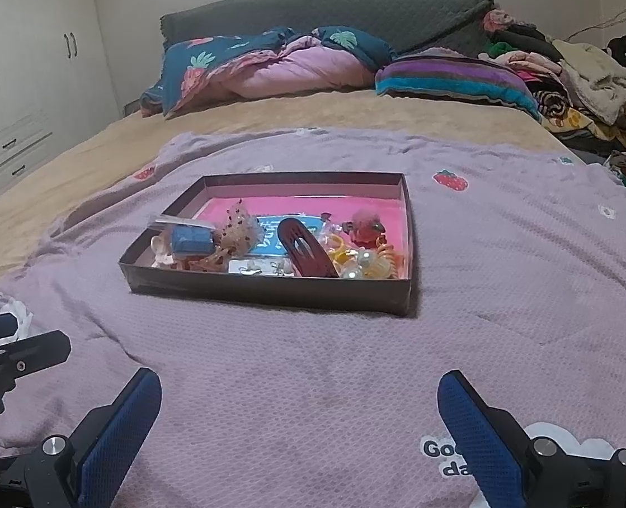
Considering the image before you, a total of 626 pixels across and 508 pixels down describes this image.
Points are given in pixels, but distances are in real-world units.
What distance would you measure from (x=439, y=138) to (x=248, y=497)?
0.731 meters

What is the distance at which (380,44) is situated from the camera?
3.967 feet

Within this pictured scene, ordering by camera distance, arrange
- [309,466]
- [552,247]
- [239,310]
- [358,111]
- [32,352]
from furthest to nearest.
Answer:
[358,111] → [552,247] → [239,310] → [309,466] → [32,352]

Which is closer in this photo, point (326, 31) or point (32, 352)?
point (32, 352)

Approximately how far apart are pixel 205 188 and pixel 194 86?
38.61 inches

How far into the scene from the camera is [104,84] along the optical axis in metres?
2.258

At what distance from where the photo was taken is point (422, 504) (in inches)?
6.11

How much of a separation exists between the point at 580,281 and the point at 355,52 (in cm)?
123.4

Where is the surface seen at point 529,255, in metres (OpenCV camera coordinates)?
(0.243, -0.002, 0.331)

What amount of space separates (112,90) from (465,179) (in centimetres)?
300.5

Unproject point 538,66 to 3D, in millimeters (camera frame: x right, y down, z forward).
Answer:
(1057, -896, 1172)

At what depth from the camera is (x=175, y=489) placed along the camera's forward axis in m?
0.172

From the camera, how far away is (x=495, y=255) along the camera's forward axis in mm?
337

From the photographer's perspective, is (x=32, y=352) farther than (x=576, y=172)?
No

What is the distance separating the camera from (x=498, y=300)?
0.283 meters

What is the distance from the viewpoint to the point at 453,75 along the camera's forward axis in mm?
1035

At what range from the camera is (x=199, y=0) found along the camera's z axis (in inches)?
73.18

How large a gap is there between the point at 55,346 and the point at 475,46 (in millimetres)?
2220

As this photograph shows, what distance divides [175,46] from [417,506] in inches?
68.60

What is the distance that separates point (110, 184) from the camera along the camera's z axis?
688mm

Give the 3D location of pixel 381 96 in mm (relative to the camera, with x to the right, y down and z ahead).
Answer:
(248, -565, 1124)

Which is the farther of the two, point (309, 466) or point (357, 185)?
point (357, 185)

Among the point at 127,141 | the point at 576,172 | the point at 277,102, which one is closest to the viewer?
the point at 576,172
